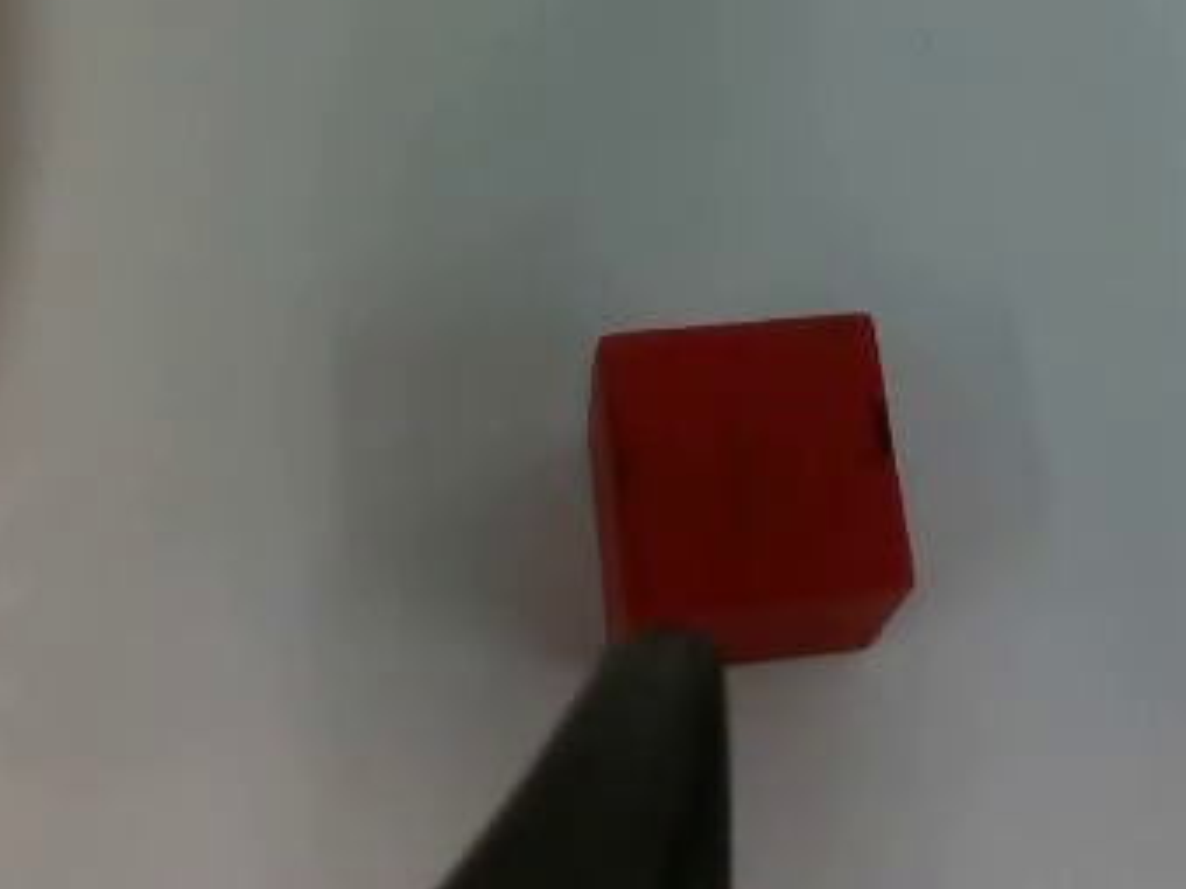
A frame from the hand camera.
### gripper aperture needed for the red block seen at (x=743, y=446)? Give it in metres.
0.051m.

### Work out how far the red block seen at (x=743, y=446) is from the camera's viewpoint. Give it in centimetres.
35.7cm.

